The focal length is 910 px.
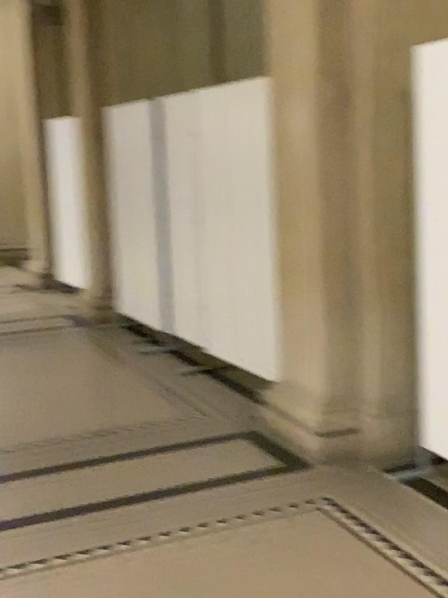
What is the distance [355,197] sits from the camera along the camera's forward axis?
4270mm

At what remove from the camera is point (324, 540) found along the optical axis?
3504 millimetres

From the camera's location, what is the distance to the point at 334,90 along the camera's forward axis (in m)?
4.23

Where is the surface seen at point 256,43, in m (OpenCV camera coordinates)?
(0.17, -1.36, 4.82)

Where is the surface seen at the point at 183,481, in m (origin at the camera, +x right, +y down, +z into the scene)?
(-0.18, 0.83, 4.22)

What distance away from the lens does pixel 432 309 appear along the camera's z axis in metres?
3.89

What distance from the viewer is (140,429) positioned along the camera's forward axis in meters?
4.98

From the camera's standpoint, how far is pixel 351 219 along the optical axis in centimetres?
431

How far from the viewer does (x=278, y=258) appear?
14.9ft

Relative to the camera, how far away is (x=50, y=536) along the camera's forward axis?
3695 mm

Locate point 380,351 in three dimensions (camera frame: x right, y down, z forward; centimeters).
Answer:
(75, 25, 431)

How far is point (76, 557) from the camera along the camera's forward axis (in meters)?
3.49
